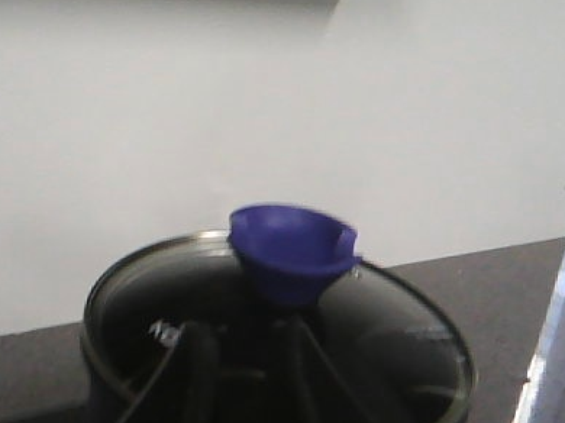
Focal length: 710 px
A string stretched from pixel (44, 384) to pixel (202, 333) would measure 2.2 cm.
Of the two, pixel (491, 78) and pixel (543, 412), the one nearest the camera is pixel (543, 412).
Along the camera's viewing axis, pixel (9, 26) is 44.2 cm out.
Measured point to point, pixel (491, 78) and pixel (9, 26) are 45.6 cm apart.
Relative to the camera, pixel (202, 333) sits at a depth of 9.9 cm.
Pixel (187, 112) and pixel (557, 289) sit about 42.0 cm from each other.
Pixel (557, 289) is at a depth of 72.8 cm.
